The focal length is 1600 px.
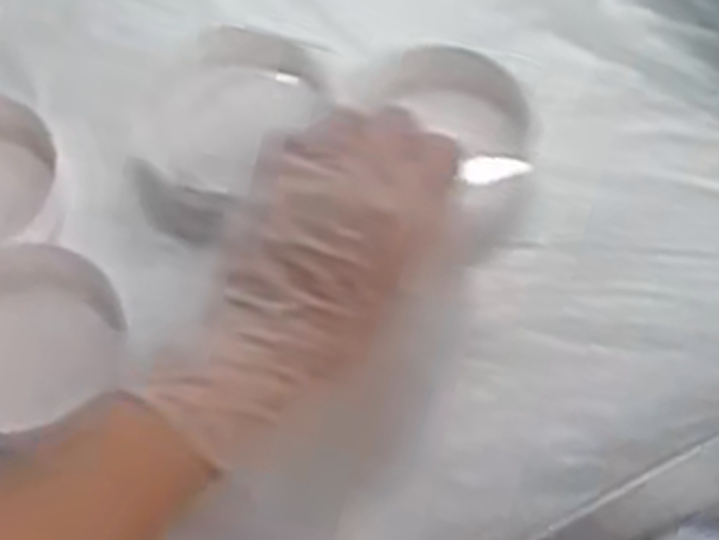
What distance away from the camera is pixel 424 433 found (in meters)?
0.58

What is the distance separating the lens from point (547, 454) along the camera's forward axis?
573 millimetres

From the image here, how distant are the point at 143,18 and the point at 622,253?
0.22m

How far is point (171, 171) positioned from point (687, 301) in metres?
0.20

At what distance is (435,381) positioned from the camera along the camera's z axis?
586mm

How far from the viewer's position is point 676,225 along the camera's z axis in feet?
2.03

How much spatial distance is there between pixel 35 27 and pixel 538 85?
8.37 inches

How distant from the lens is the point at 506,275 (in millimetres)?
610

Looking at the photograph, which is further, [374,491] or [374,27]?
[374,27]

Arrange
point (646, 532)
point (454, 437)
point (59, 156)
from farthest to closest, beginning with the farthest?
point (59, 156)
point (454, 437)
point (646, 532)

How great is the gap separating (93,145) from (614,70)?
0.21 meters

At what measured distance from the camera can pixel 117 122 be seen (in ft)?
2.12

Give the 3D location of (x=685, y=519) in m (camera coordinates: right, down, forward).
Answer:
(0.105, 0.080, 0.510)

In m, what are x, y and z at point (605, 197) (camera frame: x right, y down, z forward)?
(0.096, -0.028, 0.626)

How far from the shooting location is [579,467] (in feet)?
1.87

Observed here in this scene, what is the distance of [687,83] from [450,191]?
4.57 inches

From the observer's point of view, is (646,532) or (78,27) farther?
(78,27)

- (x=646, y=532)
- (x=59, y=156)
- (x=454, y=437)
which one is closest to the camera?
(x=646, y=532)

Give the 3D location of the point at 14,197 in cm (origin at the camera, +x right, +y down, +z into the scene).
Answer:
(-13.4, -2.8, 63.0)

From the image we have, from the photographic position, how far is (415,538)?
1.796 ft

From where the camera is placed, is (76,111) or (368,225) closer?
(368,225)

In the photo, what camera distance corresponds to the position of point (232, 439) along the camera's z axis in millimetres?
511
